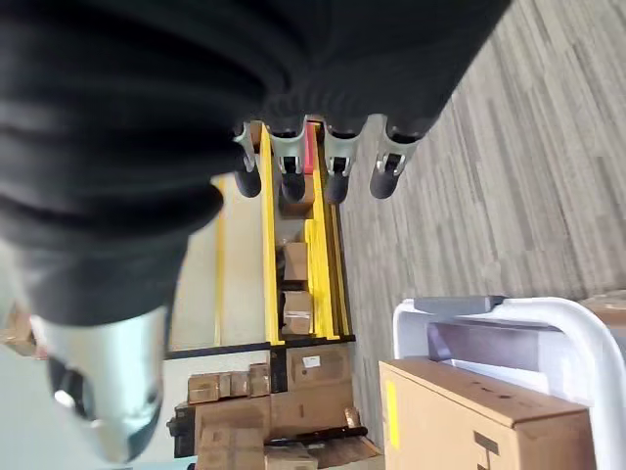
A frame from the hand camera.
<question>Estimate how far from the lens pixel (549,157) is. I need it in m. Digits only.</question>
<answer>0.892</answer>
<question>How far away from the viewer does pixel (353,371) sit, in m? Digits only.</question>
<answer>2.167</answer>
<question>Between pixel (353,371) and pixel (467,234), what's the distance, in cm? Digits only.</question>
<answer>135.4</answer>
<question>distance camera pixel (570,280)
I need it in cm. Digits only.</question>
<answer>83.7</answer>
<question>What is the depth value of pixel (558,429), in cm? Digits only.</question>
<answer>36.4</answer>
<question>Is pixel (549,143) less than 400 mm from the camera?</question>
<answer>No.</answer>
